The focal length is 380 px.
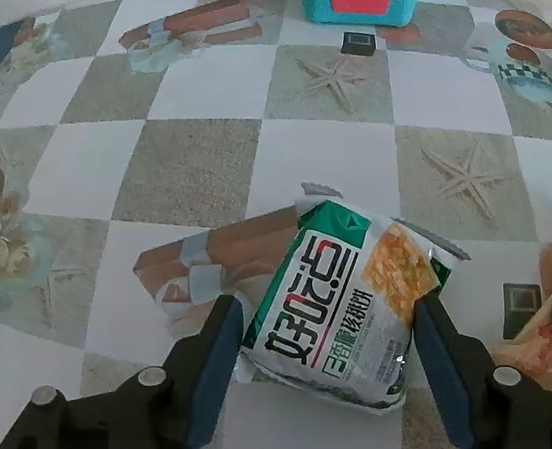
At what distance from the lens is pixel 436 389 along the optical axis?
0.088 metres

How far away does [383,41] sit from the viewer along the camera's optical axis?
0.674ft

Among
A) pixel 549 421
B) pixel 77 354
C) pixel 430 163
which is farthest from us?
pixel 430 163

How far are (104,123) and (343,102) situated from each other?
0.135 meters

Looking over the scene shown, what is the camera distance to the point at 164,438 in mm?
66

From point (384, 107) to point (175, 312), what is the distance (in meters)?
0.139

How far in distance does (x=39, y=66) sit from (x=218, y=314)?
0.254 meters

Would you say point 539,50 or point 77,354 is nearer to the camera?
point 77,354

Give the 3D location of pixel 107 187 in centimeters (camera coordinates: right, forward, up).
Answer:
(-8.5, 17.8, 1.7)

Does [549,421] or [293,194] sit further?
[293,194]

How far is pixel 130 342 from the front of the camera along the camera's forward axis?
5.68 inches

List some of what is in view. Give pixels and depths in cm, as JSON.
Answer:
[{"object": "checkered tablecloth", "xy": [203, 166], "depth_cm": 17.7}]

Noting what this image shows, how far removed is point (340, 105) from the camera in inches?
7.29

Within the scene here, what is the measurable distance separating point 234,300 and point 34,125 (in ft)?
0.627

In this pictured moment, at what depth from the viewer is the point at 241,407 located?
0.131 m

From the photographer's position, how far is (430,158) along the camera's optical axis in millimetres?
167

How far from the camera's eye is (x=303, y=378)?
111 millimetres

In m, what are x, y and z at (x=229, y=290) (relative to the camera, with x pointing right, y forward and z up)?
(-0.019, 0.150, -0.027)
